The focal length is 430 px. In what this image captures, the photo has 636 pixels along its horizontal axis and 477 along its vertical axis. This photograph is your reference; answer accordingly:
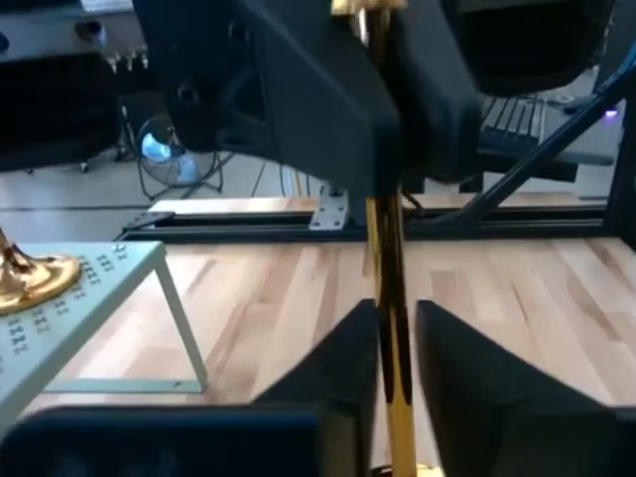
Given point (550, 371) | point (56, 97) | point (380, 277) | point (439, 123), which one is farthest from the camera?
point (550, 371)

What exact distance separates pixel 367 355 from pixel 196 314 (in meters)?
0.465

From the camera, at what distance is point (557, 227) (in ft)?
1.918

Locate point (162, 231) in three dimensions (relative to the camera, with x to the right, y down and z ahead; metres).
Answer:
(-0.237, -0.011, 0.685)

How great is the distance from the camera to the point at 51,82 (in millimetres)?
126

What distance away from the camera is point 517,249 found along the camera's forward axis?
0.570 meters

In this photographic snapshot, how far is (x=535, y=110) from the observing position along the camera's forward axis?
31.88 inches

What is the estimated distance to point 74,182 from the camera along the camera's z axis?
11.920ft

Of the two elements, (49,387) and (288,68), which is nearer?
(288,68)

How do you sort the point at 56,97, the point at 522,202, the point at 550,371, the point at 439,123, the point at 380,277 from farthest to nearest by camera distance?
1. the point at 522,202
2. the point at 550,371
3. the point at 56,97
4. the point at 380,277
5. the point at 439,123

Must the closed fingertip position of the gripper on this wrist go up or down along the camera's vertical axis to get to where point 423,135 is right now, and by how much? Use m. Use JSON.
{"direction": "up", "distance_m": 0.036}

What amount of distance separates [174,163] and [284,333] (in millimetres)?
3223

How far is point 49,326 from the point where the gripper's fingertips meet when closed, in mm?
217

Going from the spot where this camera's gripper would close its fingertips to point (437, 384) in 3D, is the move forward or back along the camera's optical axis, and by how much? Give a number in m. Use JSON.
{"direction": "back", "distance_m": 0.025}

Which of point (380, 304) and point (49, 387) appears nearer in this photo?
point (380, 304)

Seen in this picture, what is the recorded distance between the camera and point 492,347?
0.245 feet

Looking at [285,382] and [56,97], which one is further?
[56,97]

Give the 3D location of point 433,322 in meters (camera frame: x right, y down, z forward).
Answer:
(0.025, 0.018, 0.089)

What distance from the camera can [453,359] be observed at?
7.3 cm

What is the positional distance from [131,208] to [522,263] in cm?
295.6

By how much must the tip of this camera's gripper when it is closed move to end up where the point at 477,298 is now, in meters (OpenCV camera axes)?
(0.164, 0.050, 0.373)

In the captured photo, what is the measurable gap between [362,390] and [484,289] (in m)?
0.474

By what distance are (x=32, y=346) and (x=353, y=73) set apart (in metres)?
0.236

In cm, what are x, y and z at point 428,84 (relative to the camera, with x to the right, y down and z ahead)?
(1.7, -2.3, 6.3)

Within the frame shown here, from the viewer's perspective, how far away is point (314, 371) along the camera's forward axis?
68mm

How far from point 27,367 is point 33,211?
3428 mm

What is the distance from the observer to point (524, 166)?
1.896 feet
